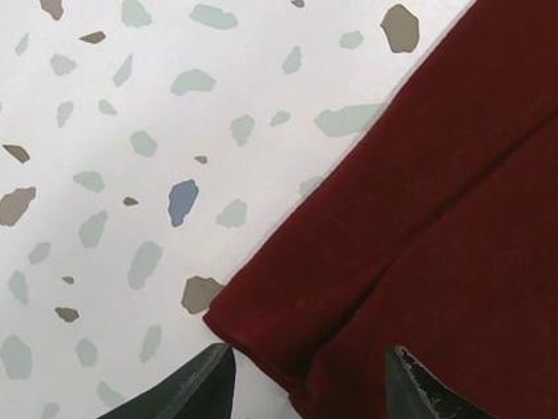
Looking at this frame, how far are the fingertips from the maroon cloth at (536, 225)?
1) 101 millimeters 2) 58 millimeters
1
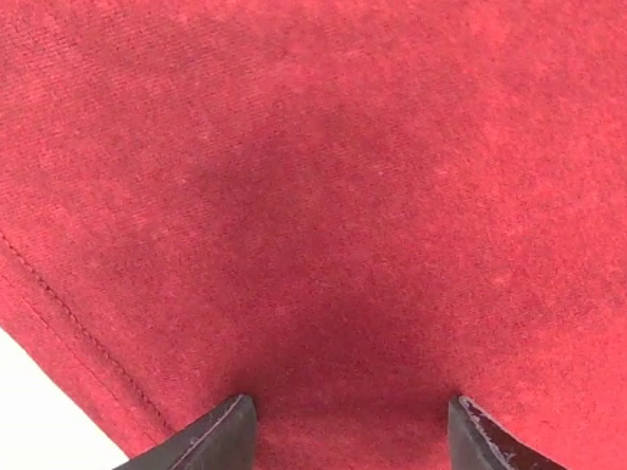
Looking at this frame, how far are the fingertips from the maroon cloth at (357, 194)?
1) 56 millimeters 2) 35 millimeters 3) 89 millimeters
1
